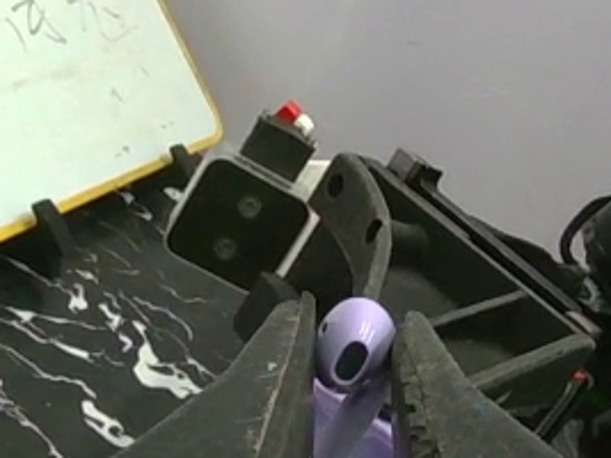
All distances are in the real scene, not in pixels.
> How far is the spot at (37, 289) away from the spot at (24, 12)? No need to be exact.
Estimated: 7 in.
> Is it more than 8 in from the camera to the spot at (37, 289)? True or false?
true
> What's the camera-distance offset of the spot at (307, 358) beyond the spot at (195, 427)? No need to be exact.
That's about 1 in.
